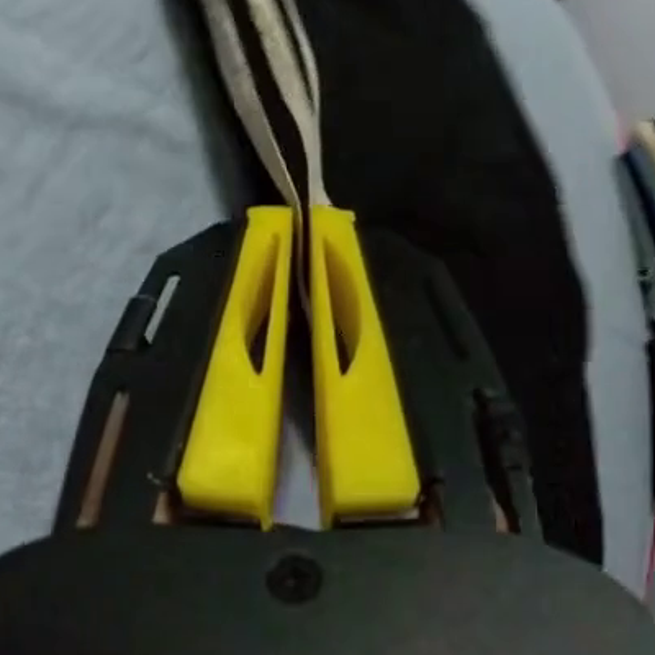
1. i need the depth for the spot at pixel <569, 149>
[m] Number only.
0.516
2. depth of the spot at pixel <87, 133>
[m] Number only.
0.143
3. What's the camera's distance to the spot at pixel <28, 71>, in m? Number only.
0.126
4. what depth is the spot at pixel <184, 203> at
[m] Number only.
0.168
5. What is the direct line distance between the spot at pixel <28, 71> and the spot at pixel <184, 203>, in m? Number only.
0.079
6. I want to know how far the spot at pixel <79, 231> is from the camera. [m] Number only.
0.141
